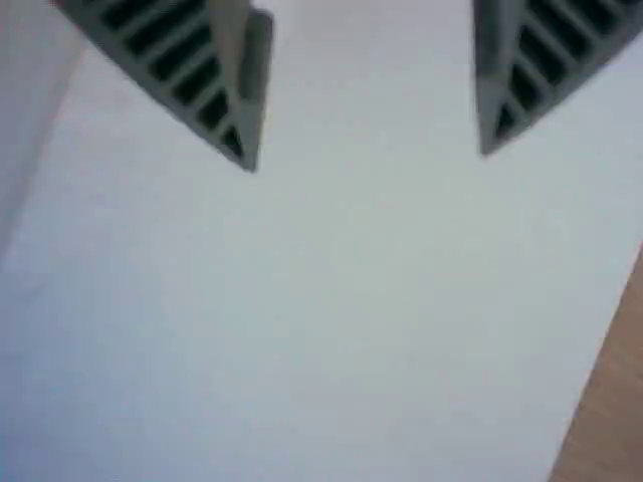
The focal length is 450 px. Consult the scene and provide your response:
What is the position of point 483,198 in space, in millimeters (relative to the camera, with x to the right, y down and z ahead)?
(73, -19, 204)

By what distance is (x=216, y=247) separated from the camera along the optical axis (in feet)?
0.704

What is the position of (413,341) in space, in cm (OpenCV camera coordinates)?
(4.2, 4.5, 20.5)

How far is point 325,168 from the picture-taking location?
0.692 feet

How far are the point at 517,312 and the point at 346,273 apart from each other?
0.077 meters

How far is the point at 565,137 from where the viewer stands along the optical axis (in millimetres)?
201

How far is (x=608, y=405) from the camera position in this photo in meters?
0.193

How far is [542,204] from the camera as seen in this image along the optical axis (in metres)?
0.201

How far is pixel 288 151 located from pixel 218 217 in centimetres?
4.6

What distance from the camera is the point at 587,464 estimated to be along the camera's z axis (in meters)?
0.193

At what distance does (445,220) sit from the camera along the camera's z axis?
0.205 meters

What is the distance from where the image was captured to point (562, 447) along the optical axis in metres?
0.196

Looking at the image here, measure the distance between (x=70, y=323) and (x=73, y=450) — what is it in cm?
6.1

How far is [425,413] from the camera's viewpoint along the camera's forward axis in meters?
0.203

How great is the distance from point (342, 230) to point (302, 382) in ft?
0.237

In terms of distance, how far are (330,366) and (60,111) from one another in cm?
17.7

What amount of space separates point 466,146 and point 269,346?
0.128m

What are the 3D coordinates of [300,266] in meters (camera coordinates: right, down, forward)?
(-0.009, 0.012, 0.211)
